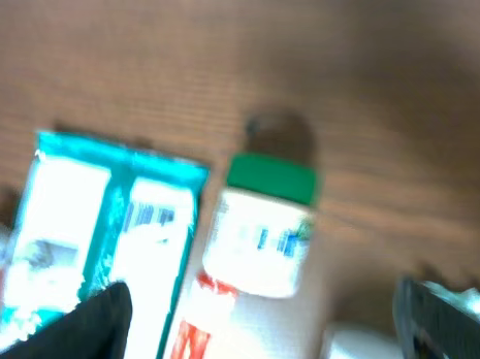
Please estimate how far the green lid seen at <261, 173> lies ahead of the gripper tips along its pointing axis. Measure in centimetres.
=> Still 14.2 centimetres.
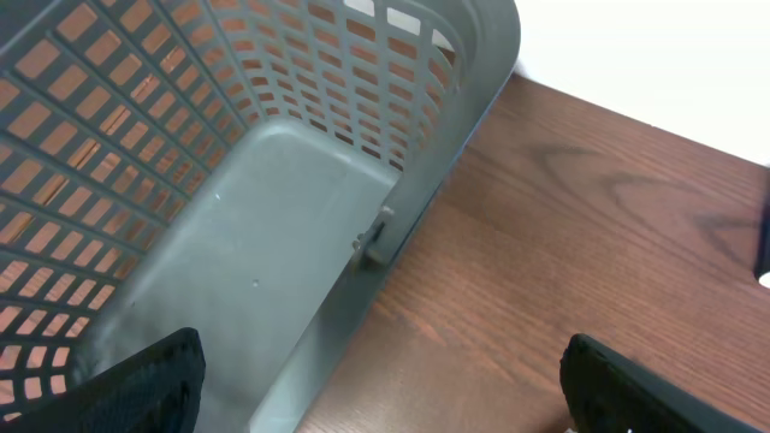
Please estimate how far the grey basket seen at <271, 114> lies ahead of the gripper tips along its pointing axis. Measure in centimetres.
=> Still 39.2 centimetres.
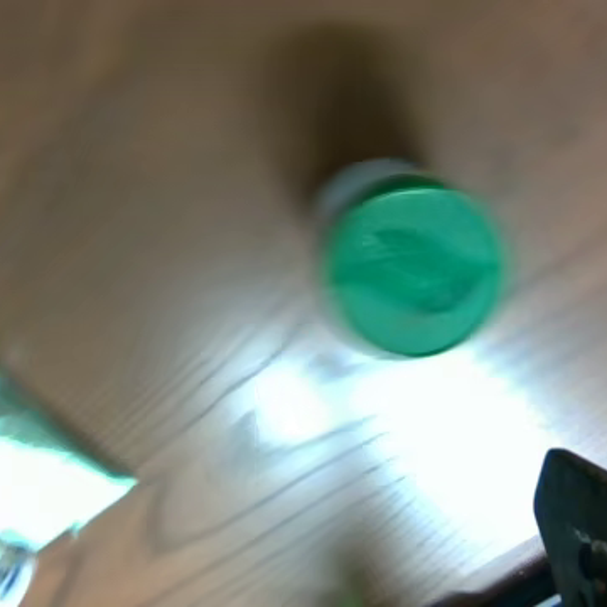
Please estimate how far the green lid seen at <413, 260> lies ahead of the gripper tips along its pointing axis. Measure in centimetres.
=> Still 10.8 centimetres.
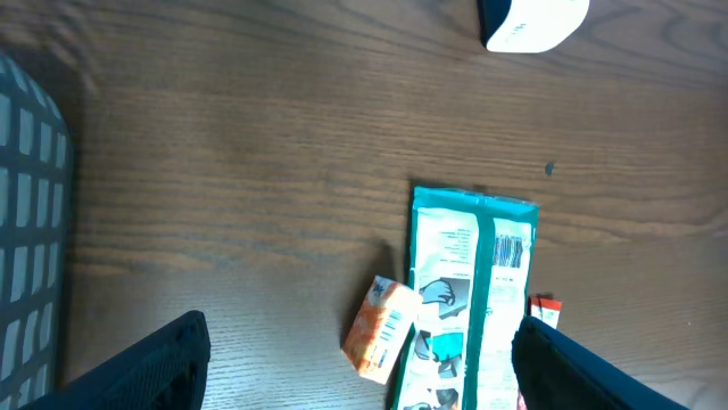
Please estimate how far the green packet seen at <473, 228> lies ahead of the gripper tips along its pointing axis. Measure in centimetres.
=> Still 22.8 centimetres.
